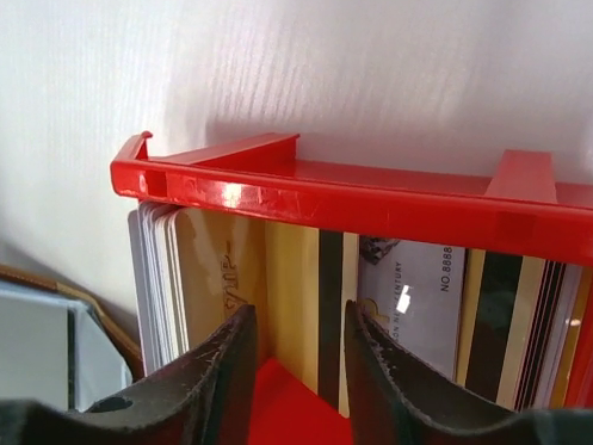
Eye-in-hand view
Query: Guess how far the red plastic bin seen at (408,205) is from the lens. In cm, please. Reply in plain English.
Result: Relative to the camera, the red plastic bin seen at (408,205) sits at a depth of 10 centimetres.
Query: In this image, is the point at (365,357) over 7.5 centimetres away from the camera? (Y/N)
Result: Y
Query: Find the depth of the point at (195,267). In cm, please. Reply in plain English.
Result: The range from the camera to the point at (195,267) is 16 centimetres.
